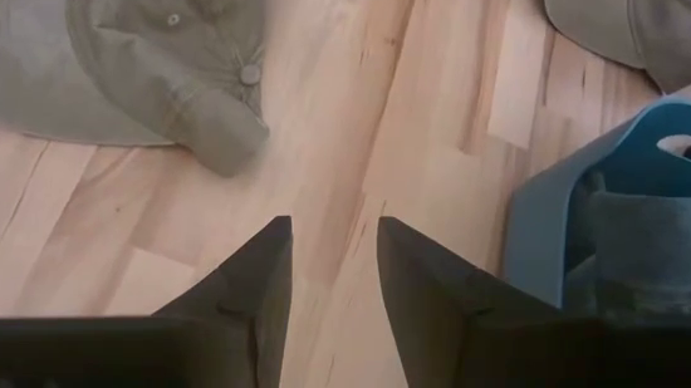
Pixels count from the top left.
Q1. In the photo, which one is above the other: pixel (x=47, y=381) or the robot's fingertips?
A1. the robot's fingertips

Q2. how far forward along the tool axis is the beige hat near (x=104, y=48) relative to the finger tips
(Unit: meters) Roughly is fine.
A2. 0.16

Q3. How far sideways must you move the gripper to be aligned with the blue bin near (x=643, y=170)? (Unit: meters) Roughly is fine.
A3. right by 0.23

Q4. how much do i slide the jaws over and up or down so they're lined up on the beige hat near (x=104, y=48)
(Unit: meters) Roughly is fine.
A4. left by 0.13, up by 0.03

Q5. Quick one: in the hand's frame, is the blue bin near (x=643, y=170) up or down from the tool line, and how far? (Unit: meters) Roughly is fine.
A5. down by 0.05

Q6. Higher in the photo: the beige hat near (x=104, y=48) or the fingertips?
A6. the beige hat near (x=104, y=48)

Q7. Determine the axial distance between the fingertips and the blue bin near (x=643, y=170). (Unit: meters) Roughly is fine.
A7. 0.17

